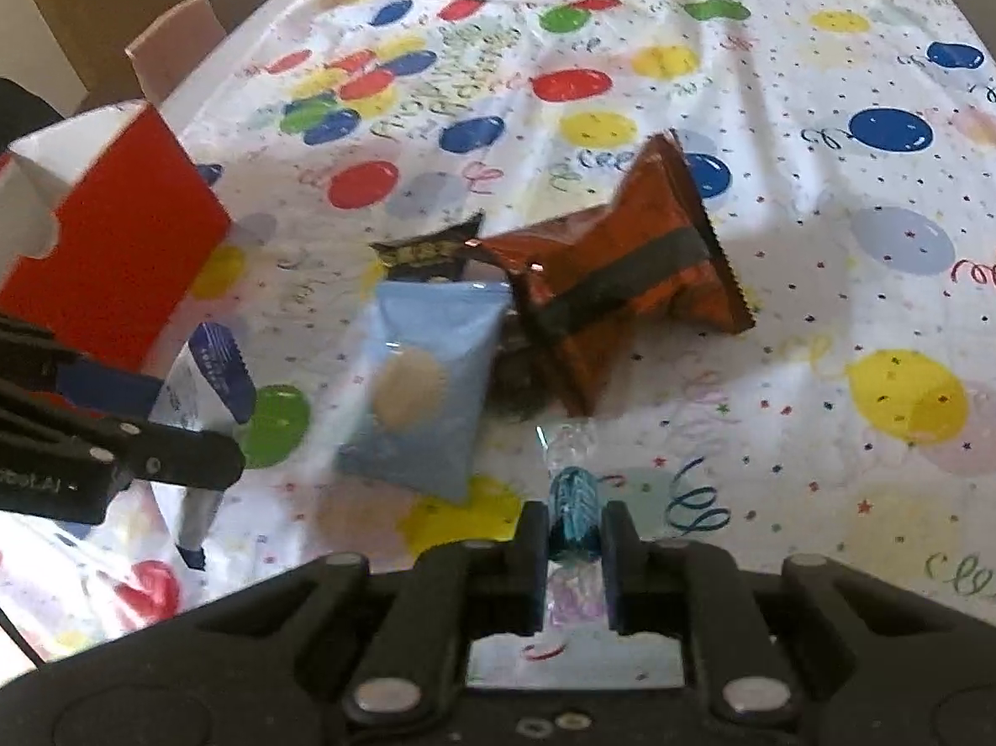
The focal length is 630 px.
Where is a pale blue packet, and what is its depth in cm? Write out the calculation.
Position in the image: (427, 353)
Edge pixels: (399, 484), (443, 283)
Apparent size = √((443 - 399)² + (484 - 283)²) = 206 px
Actual size ≈ 7.8 cm
Distance = focal length × actual size / apparent size = 630 × 7.8 / 206 = 23.9 cm
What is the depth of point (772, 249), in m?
0.257
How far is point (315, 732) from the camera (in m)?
0.048
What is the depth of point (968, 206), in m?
0.253
